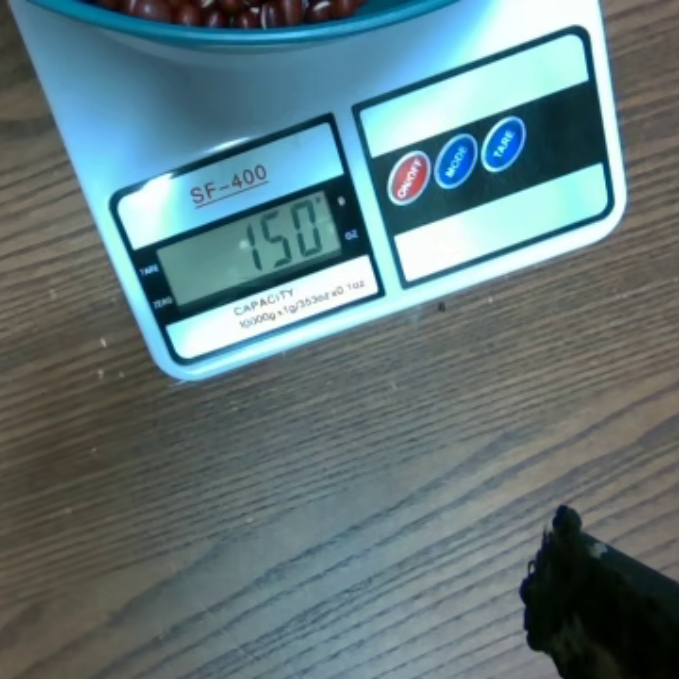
Prompt: Am I supposed to move up or down in my camera frame to point at the display @ <280, 238>? Reply in plain English.
Response: Up, toward the display @ <280, 238>.

Prompt: Am I supposed to move up or down in my camera frame to point at the scale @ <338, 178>? Reply in plain English.
Response: Up, toward the scale.

Prompt: please estimate depth for the display @ <280, 238>
(in mm) Reply in plain English.
Response: 181 mm, roughly.

Prompt: Moving forward 70 mm along where it's aimed, does the hand stay short of the scale? Return a boolean.
Response: true

Prompt: Does reaching the scale mean moving the hand left or right? Reply in plain English.
Response: Right!

Prompt: Quick one: lateral offset from the jaws to the display @ <280, 238>? (in mm) Reply in plain English.
Response: 8 mm right to line up with the display @ <280, 238>.

